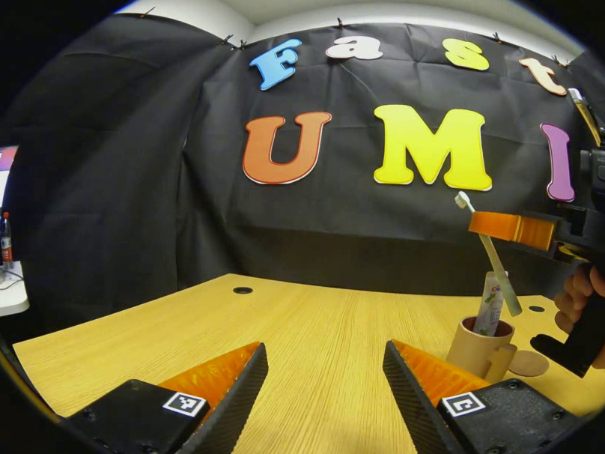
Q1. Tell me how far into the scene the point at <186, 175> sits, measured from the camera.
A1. 768 millimeters

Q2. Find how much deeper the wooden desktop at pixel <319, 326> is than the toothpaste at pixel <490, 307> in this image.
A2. 197 millimeters

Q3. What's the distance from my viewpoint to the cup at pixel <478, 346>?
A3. 176 millimeters

